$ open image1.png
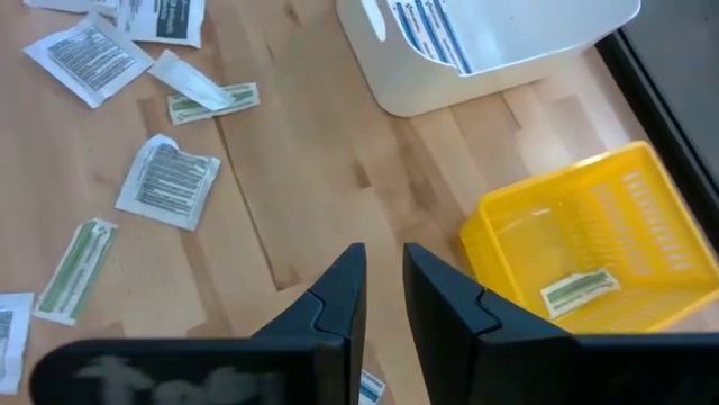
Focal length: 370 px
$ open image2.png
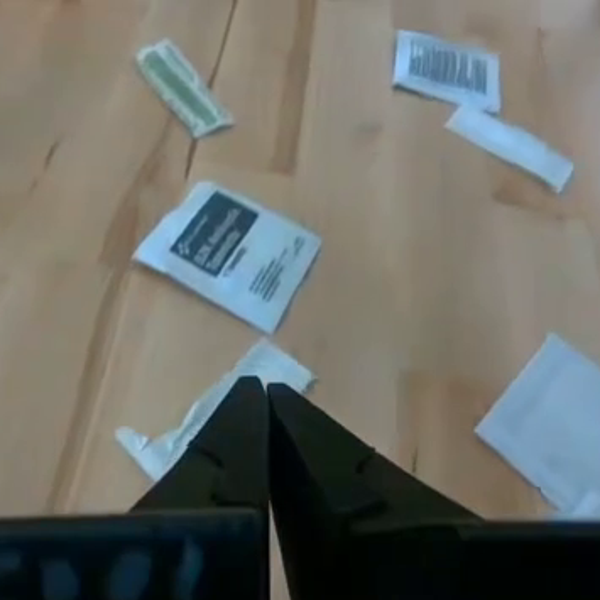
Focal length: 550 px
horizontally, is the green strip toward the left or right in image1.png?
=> Right.
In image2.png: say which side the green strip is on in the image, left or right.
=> Left.
